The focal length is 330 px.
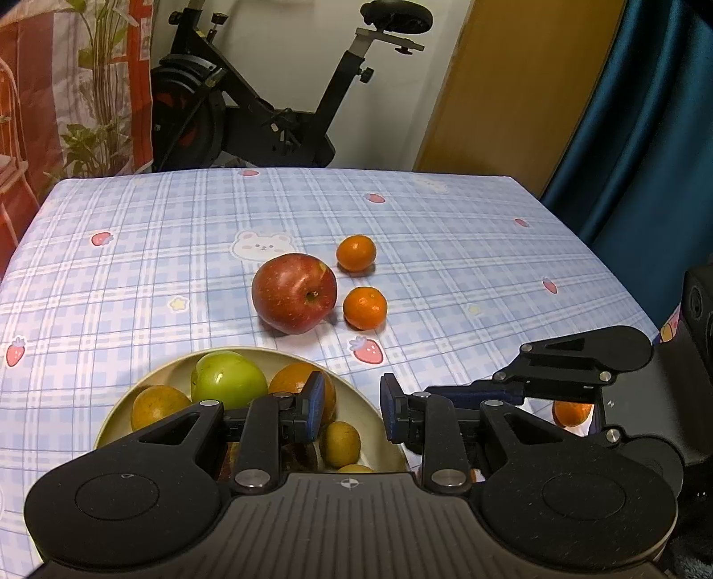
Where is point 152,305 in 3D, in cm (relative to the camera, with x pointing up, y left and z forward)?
(-0.5, 16.7, 24.4)

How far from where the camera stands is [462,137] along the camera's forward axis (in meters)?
0.63

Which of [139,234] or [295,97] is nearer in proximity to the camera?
[139,234]

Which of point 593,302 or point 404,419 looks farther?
point 593,302

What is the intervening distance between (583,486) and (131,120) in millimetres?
1160

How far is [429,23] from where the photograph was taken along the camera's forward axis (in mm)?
646

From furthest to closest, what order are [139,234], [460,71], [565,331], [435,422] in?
[460,71] > [565,331] > [139,234] > [435,422]

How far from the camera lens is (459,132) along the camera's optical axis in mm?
626

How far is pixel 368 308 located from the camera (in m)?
0.26

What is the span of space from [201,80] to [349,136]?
2.073 feet

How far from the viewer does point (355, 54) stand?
768 millimetres

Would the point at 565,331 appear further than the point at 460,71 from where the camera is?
No

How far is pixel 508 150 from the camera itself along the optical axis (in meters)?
0.63

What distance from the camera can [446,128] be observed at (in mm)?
625

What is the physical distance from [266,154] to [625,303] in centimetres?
110.0

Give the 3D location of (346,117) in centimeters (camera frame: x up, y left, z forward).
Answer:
(72.4, 2.2, 118.2)

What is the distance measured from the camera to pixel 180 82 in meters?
0.82

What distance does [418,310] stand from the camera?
308 millimetres

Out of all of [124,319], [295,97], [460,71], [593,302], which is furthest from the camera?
[295,97]

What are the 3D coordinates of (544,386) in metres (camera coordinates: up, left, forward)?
(-0.046, -0.102, 0.151)

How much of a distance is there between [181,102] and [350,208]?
0.93 m

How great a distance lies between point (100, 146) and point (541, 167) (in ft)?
3.79

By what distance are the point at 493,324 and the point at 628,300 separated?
1.207 ft
